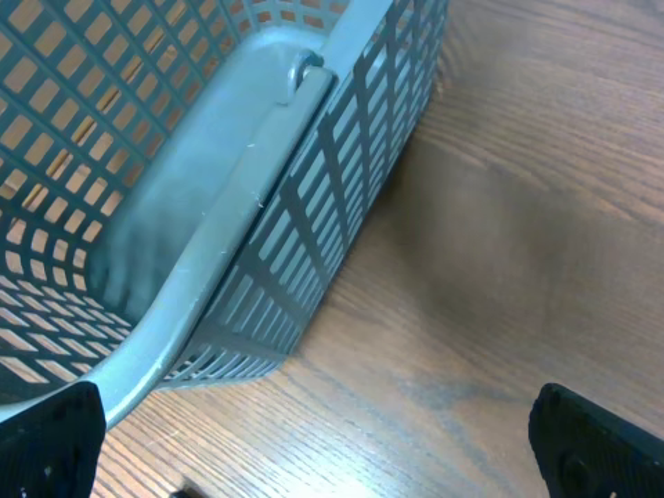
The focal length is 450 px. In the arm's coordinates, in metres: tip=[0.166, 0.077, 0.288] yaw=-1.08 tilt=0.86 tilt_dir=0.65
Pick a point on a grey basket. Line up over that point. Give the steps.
Grey basket: at (133, 150)
Going straight down, the gripper lands at: (377, 428)
Error right in the picture ≈ -0.224 m
Error up in the picture ≈ 0.253 m
Picture right, in the arm's axes = (cos(yaw), sin(yaw)) = (cos(-1.08), sin(-1.08)) = (0.471, -0.882)
Picture up, in the arm's axes = (-sin(yaw), cos(yaw)) = (0.882, 0.471)
Move = error right * picture right + error up * picture up = -0.224 * (0.471, -0.882) + 0.253 * (0.882, 0.471) = (0.118, 0.317) m
Target = tip + move = (0.166, 0.077) + (0.118, 0.317) = (0.284, 0.394) m
Length of the move = sqrt(0.118^2 + 0.317^2) = 0.338 m
Lined up before the move (within 0.02 m)? 0.338 >= 0.02, so no
